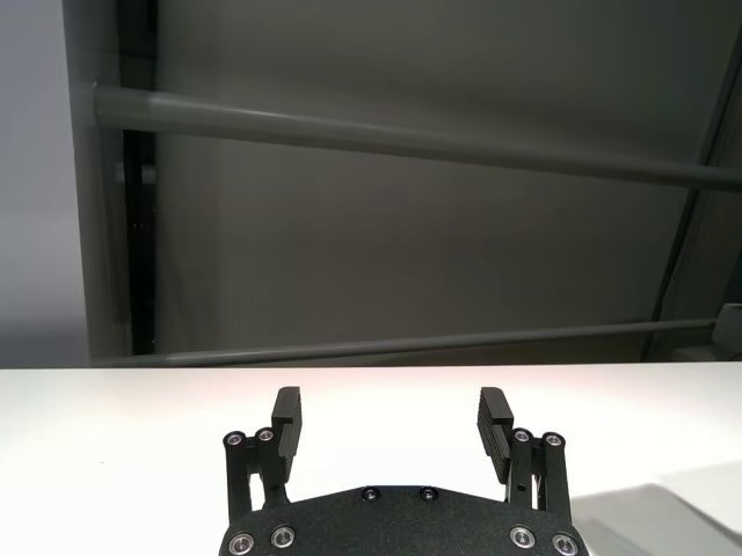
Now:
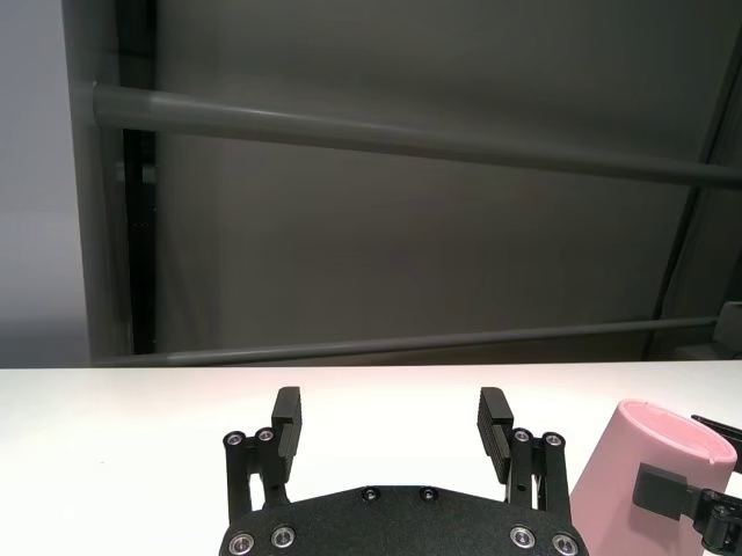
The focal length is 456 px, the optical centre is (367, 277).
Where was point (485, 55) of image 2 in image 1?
[484, 56]
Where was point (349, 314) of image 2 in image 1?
[349, 315]
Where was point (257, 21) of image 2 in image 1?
[258, 22]
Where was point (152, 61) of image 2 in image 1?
[152, 62]
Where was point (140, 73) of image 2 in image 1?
[141, 74]
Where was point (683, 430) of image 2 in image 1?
moved
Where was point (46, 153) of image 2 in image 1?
[46, 153]
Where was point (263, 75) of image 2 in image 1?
[263, 76]
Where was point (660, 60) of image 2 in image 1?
[659, 62]
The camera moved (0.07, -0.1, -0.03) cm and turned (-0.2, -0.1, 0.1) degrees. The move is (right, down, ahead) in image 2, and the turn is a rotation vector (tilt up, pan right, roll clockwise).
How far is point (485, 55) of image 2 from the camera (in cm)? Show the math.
In image 1: (484, 56)
Lens distortion: small
Without the rotation = (484, 56) rotated by (0.2, 0.1, -0.1) degrees = (485, 54)
Shift in y = 54 − 55 = -1 px, too small to triangulate
Depth by eye ≈ 87.2 cm
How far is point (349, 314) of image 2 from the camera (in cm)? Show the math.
In image 1: (349, 315)
Lens distortion: small
Without the rotation = (349, 315) rotated by (0.2, 0.1, -0.1) degrees = (350, 313)
Shift in x = 350 − 349 = 1 px, too small to triangulate
Depth by eye ≈ 95.1 cm
